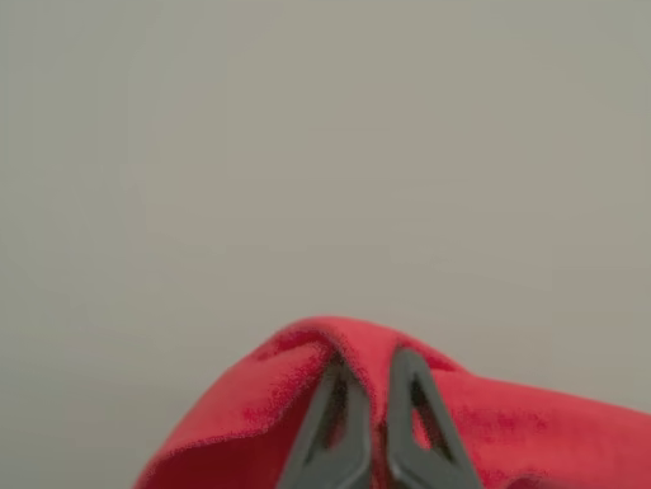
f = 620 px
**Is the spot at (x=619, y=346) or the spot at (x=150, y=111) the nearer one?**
spot at (x=150, y=111)

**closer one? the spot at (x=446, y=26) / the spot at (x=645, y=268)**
spot at (x=446, y=26)

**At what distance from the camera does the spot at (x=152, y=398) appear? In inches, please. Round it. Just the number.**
16

